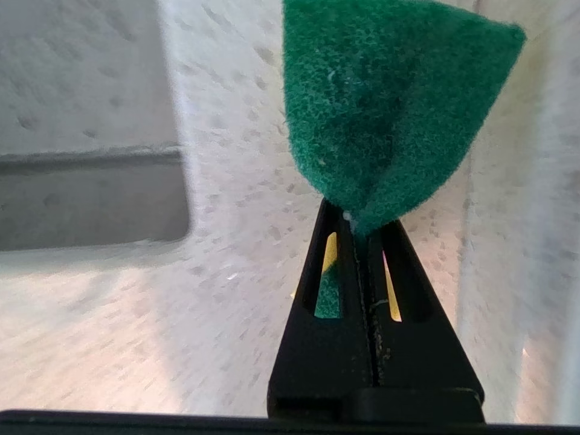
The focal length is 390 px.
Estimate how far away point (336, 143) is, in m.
0.102
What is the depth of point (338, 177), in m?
0.103
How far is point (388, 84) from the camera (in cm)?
9.9
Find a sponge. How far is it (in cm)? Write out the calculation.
Position in the image: (399, 64)
Endpoints: (286, 118), (484, 118)
Apparent size = 484 - 286 = 198 px
Real size ≈ 5.0 cm
Distance = focal length · real size / apparent size = 390 · 5.0 / 198 = 9.8 cm
